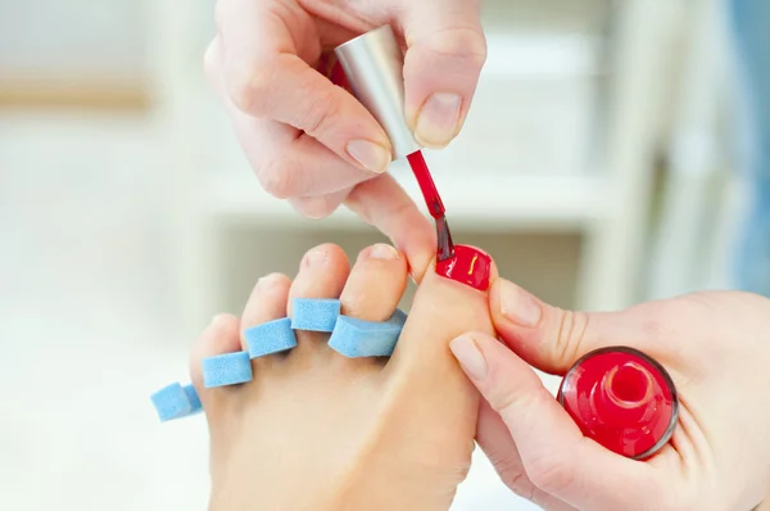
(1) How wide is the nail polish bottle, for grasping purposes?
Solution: 3.1 cm
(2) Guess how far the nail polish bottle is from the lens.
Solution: 32.3 cm
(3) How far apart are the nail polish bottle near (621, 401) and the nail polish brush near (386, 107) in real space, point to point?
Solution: 9.6 cm
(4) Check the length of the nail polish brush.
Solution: 6.0 cm
